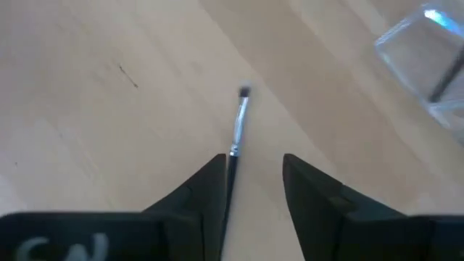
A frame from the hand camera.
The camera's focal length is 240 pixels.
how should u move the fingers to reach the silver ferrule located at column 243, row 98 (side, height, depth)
Left by 0.2 cm, then up by 2.0 cm, then forward by 6.0 cm.
